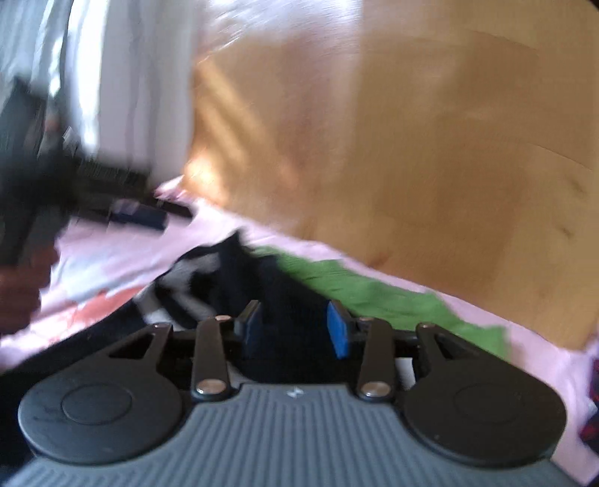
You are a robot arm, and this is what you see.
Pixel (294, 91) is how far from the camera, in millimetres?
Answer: 344 millimetres, roughly.
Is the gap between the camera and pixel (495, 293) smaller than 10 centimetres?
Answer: No.
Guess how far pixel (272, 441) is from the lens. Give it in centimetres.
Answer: Around 4.2 centimetres.
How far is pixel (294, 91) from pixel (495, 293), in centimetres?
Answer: The distance is about 37.1 centimetres.
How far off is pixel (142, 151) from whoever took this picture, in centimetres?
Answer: Somewhere near 58.8 centimetres.
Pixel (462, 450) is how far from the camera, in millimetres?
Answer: Looks like 35 millimetres.
